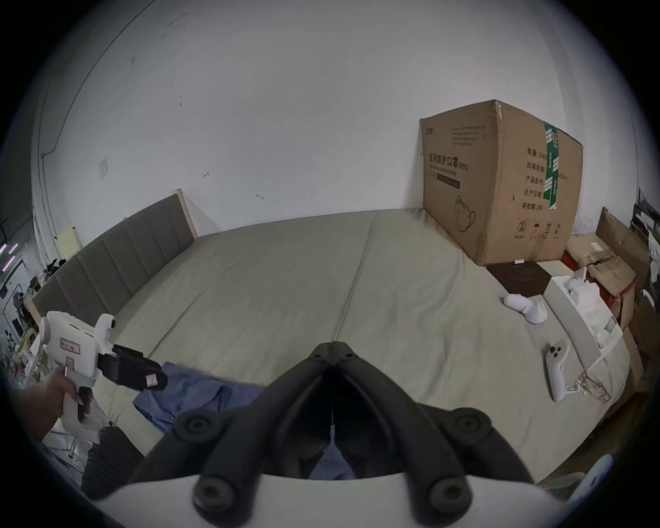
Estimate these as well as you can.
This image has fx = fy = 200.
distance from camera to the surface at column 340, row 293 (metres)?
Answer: 0.490 m
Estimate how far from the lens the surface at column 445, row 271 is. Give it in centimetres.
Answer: 50.0 cm
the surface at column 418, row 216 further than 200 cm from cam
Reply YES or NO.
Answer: NO
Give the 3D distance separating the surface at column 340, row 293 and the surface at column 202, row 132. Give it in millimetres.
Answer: 1220 mm
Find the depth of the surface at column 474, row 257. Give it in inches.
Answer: 20.7 in
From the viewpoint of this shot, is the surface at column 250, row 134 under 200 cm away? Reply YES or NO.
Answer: YES
